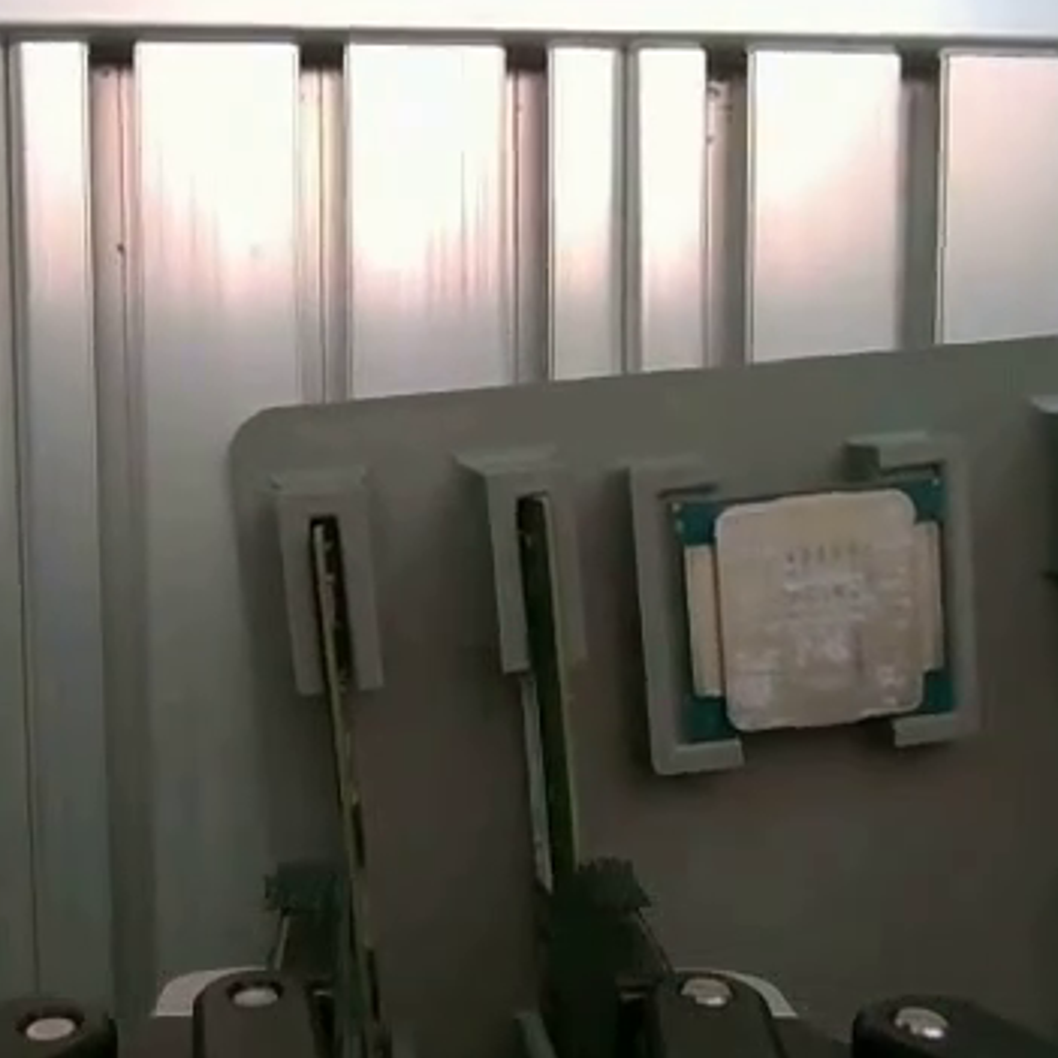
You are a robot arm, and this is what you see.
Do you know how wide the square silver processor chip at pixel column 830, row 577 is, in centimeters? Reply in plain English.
For the square silver processor chip at pixel column 830, row 577, the width is 4 cm.
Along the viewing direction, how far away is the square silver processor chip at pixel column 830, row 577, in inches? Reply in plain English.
The square silver processor chip at pixel column 830, row 577 has a depth from the camera of 9 in.
